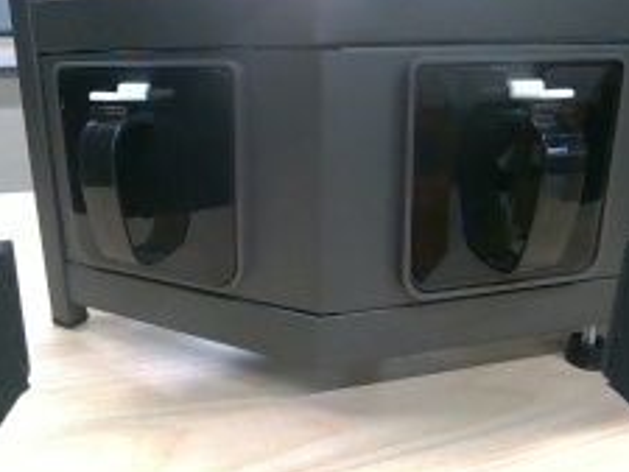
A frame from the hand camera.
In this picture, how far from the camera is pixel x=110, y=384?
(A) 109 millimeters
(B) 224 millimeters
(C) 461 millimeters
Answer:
B
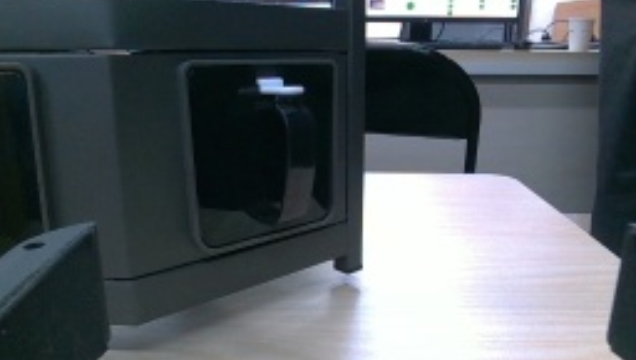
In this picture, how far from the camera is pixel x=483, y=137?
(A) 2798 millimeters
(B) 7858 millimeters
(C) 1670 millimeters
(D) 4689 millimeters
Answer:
C
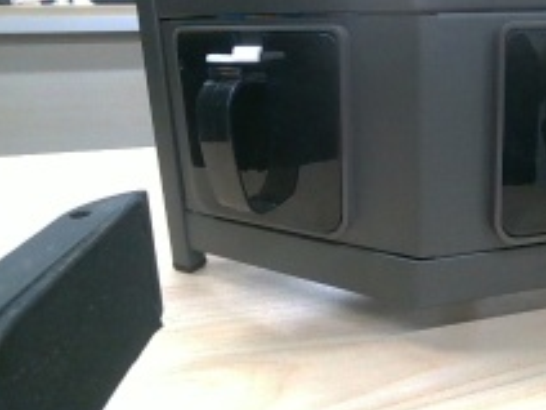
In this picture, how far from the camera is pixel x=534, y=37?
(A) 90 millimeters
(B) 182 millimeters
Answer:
B
